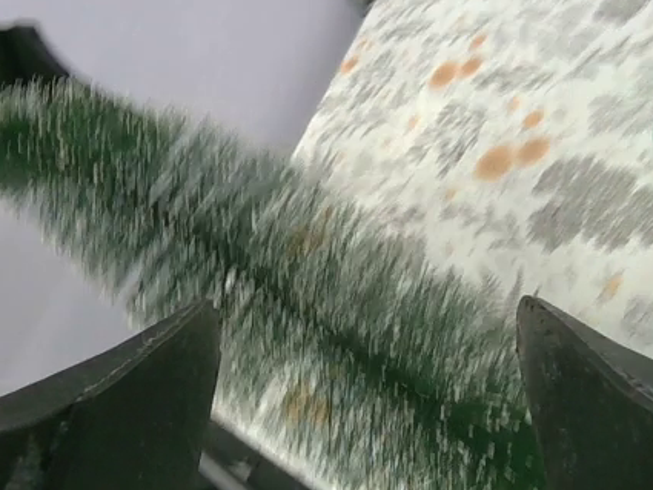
- ok so pixel (134, 429) and pixel (573, 102), which one is further away from the camera in this shot
Reply in plain English.
- The farther one is pixel (573, 102).
- what is distance of pixel (392, 211) to the camera
Reply in plain English.
- 25.1 inches from the camera.
- Tell which is farther away: pixel (632, 69) or pixel (300, 6). Reply in plain English.
- Pixel (300, 6).
- Depth reading at pixel (612, 406)? Reply in plain English.
- The depth is 3.5 inches.
